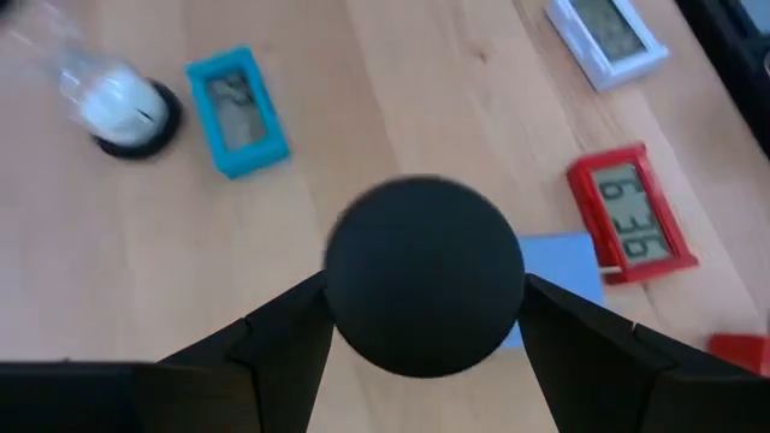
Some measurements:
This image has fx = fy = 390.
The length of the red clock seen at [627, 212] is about 6.1 centimetres.
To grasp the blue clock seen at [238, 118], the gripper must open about 3.5 centimetres.
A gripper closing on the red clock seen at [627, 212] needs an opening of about 3.8 centimetres.
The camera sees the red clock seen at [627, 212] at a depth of 18.1 centimetres.
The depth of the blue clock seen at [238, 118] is 19.6 centimetres.
